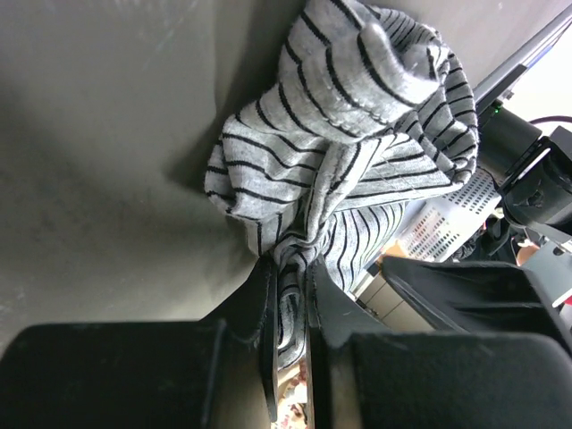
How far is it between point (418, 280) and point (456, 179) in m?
0.056

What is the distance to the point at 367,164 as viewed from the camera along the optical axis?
4.12 inches

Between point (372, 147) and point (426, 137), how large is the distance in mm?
47

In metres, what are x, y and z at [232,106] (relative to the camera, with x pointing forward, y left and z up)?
(0.077, 0.013, 0.024)

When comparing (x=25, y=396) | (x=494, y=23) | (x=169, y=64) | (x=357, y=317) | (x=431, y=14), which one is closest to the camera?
(x=25, y=396)

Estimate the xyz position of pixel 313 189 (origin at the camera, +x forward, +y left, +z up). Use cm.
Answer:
(11.0, -0.7, 0.8)

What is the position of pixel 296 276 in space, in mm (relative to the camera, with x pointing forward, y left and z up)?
(120, -2, -21)

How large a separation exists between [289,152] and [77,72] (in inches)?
2.13

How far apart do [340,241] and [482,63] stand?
19.7 cm

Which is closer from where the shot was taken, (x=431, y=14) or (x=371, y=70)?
(x=371, y=70)

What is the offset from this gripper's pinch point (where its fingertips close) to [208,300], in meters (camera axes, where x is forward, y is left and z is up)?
(0.006, 0.037, -0.019)

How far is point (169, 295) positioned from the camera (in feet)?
0.393

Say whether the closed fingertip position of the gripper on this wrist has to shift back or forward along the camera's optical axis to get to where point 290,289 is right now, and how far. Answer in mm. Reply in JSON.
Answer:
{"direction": "back", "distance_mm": 32}

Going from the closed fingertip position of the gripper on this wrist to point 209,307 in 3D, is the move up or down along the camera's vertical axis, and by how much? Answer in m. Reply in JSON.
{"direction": "down", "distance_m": 0.024}

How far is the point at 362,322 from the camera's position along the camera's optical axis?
7.5 centimetres

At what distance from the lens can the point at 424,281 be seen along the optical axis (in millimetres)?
164

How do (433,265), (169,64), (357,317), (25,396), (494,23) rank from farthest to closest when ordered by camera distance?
(494,23), (433,265), (357,317), (169,64), (25,396)

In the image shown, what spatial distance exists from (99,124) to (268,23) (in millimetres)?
37

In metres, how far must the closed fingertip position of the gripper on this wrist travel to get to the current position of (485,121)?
0.317

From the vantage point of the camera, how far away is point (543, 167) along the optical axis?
334 millimetres

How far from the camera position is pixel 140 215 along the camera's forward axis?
0.258 ft

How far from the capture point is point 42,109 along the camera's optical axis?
4.7cm

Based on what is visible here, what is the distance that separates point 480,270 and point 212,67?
0.174m

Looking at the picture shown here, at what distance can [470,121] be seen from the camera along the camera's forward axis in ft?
0.450

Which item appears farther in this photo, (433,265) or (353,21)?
(433,265)

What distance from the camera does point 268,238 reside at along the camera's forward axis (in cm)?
12.0

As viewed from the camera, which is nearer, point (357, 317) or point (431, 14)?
point (357, 317)
